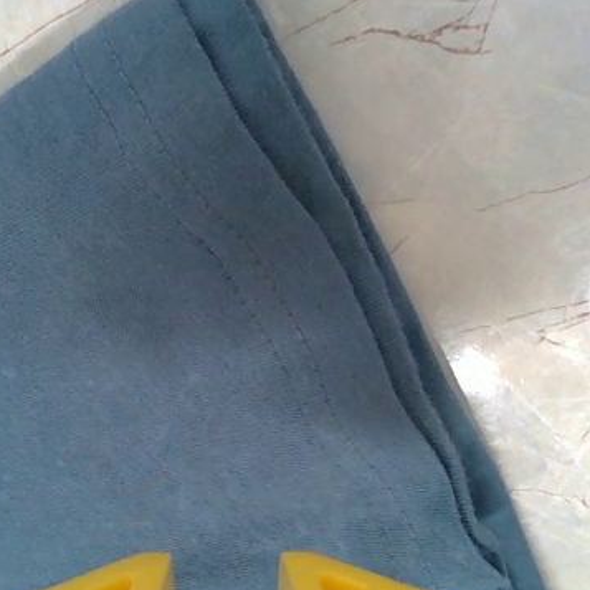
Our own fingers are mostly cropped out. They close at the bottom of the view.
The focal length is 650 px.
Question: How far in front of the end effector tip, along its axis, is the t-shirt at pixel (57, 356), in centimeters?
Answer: ~4.8 centimeters

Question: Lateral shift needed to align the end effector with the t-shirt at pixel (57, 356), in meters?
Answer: Left: 0.033 meters

